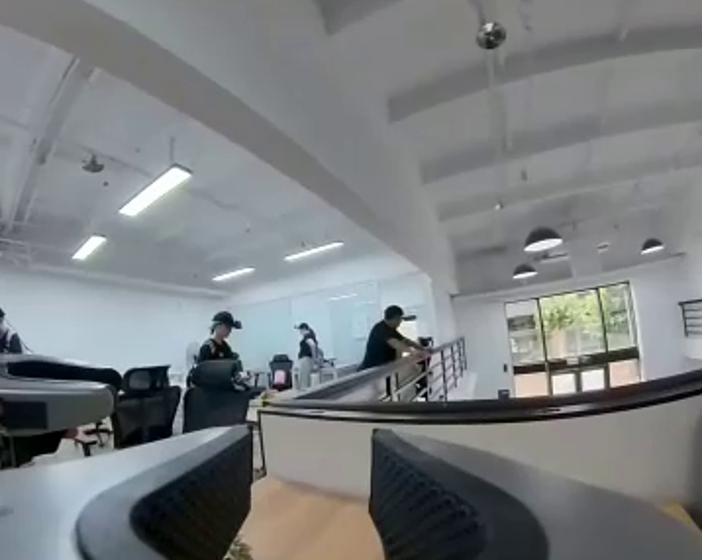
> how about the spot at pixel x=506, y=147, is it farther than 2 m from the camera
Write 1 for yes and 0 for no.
1
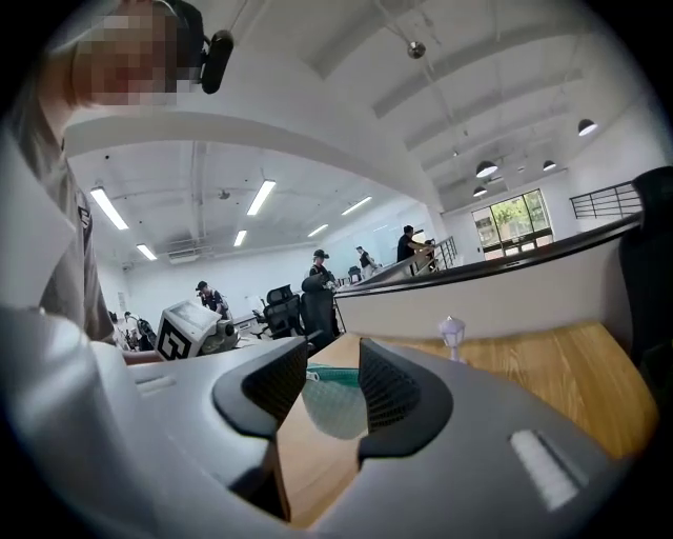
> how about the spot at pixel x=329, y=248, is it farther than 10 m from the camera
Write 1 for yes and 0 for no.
0
